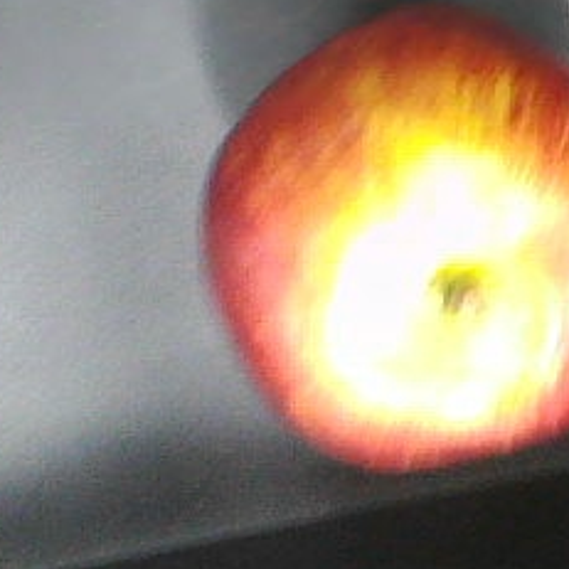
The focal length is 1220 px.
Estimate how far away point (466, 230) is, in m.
0.173
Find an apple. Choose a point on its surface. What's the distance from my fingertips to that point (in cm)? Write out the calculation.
Where the fingertips would meet: pixel (357, 499), depth ≈ 12.0 cm
Apple: pixel (432, 235), depth ≈ 17.3 cm
Ahead = object depth − fingertip depth = 17.3 − 12.0 = 5.3 cm
Right of the fingertips ≈ 1.1 cm
Down from the fingertips ≈ -2.4 cm
Total distance = √(ahead² + right² + down²) = √(5.3² + 1.1² + (-2.4)²) = 5.9 cm
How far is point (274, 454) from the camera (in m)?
0.278
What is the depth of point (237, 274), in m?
0.186
